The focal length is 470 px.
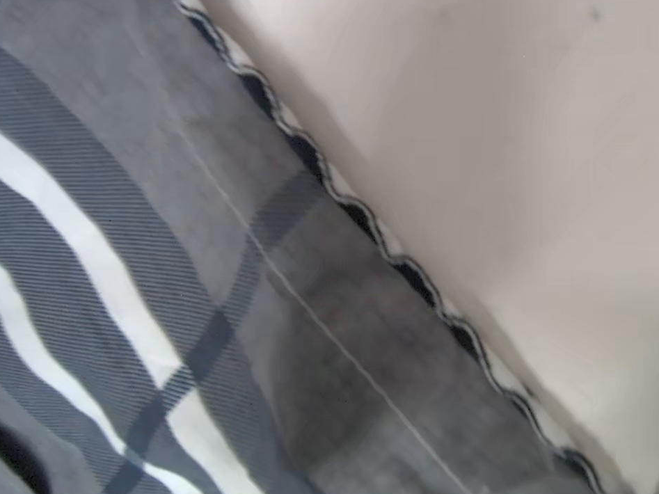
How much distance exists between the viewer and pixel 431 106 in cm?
9.1

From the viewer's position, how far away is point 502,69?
0.271 ft

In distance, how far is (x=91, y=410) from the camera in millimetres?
152

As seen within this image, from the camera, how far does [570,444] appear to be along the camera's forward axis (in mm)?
87

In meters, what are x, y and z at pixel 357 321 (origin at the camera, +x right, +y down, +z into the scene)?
(0.007, 0.016, 0.106)

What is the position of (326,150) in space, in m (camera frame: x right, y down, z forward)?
(0.001, -0.019, 0.105)

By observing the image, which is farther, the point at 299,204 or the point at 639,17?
the point at 299,204

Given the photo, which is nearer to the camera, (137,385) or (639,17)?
(639,17)

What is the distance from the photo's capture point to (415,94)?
0.304ft

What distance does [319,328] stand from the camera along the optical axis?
0.360 ft

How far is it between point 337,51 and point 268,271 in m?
0.047

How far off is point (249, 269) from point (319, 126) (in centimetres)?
3.4

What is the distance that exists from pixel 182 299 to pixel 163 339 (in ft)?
0.044

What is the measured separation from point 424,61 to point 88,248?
9.5 cm

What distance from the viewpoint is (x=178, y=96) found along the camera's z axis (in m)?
0.113

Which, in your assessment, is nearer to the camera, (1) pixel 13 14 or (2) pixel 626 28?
(2) pixel 626 28

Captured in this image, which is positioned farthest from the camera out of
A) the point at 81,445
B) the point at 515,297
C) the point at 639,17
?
the point at 81,445

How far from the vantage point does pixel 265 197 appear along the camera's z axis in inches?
4.34

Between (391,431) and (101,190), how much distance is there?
0.087 meters

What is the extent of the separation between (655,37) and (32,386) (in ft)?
0.601

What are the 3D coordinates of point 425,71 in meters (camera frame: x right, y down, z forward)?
(0.019, -0.032, 0.091)

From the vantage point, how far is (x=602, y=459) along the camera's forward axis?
8.5cm

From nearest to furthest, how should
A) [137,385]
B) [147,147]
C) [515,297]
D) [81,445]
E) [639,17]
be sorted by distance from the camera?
[639,17]
[515,297]
[147,147]
[137,385]
[81,445]
